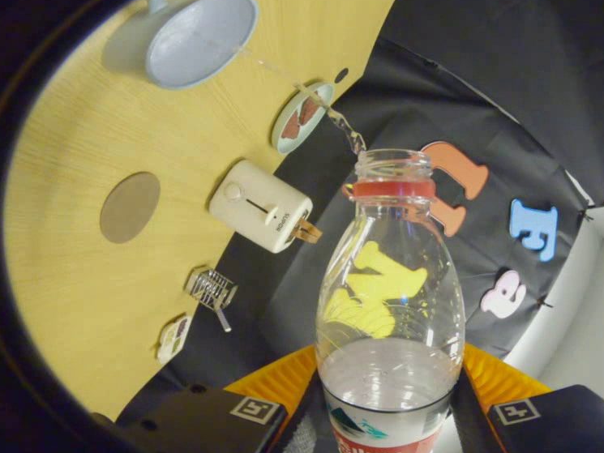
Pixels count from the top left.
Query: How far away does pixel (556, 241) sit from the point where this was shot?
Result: 34.1 in.
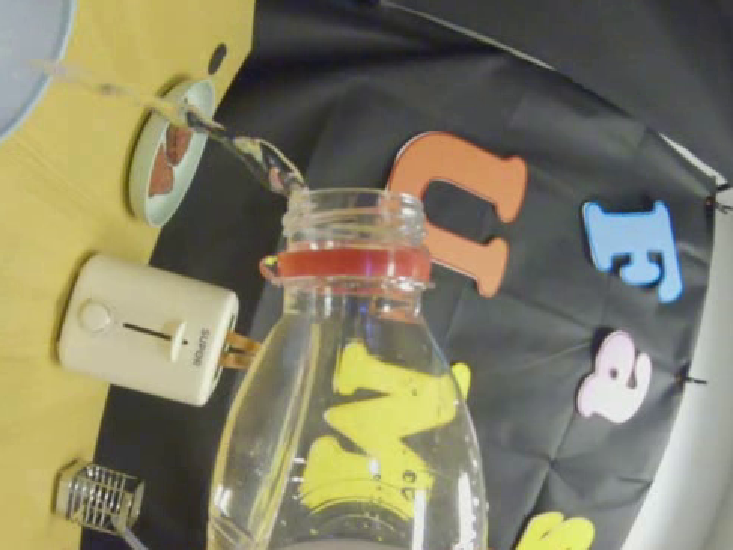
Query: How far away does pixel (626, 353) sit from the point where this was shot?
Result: 44.3 in.
